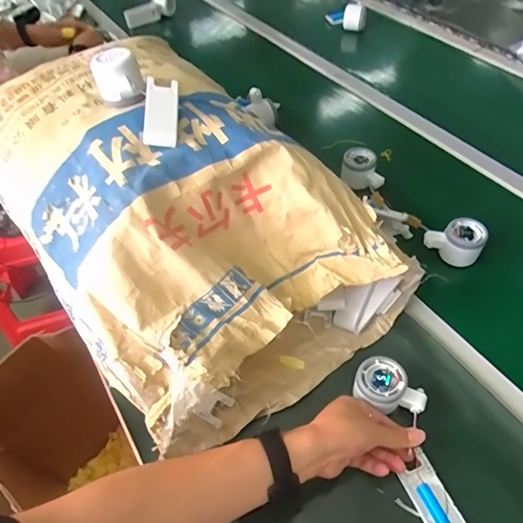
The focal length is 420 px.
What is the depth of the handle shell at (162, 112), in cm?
51.0
